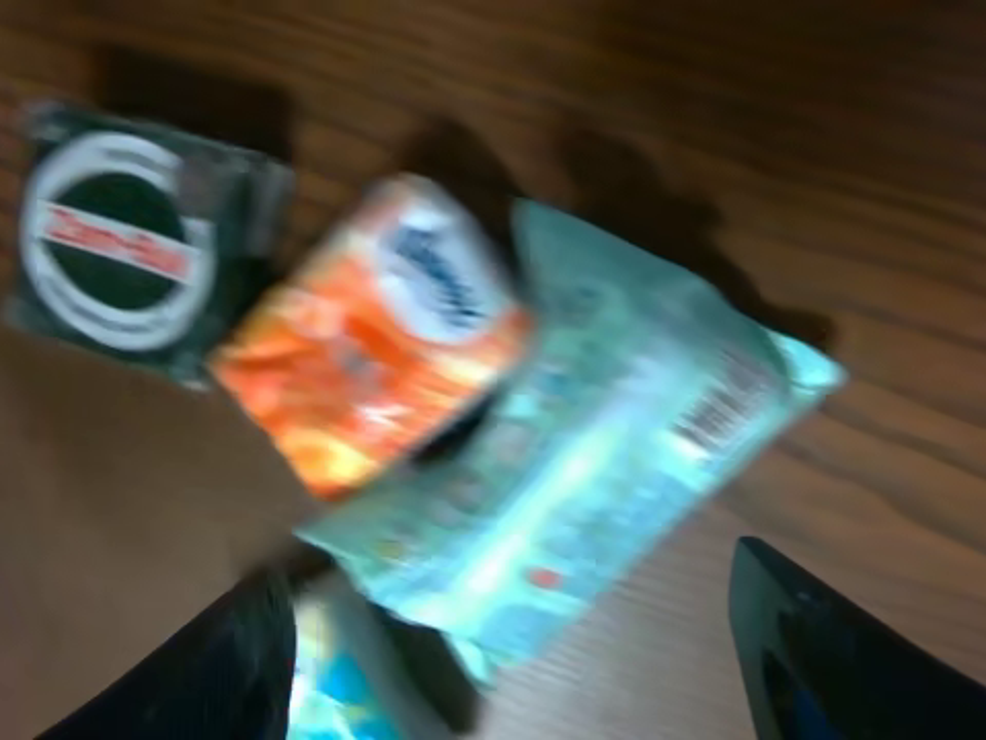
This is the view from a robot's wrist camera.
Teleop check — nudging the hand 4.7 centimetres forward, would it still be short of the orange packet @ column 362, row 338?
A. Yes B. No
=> A
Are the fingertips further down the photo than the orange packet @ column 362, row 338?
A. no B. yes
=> B
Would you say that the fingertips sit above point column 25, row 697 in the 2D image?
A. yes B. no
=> A
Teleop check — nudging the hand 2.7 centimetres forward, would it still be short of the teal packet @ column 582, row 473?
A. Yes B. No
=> A
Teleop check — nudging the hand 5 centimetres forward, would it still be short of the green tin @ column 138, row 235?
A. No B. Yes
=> B
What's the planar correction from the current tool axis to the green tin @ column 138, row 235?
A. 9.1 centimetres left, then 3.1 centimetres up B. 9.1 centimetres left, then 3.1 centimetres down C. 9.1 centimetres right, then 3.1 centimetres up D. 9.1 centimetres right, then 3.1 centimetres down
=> A
